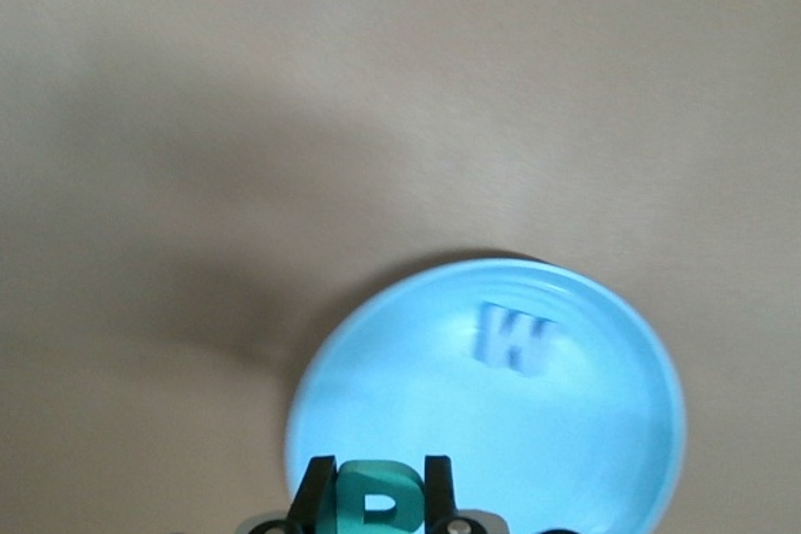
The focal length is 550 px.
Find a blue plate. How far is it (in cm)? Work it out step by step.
Pixel: (513, 367)
Opposite edges: (317, 354), (683, 439)
Span in pixels = √((683 - 317)² + (439 - 354)²) = 376 px
Actual span ≈ 18.9 cm
Depth = focal length · actual span / span in pixels = 550 · 18.9 / 376 = 27.6 cm
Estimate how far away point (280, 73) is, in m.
0.247
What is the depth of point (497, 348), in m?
0.278
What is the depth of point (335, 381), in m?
0.265
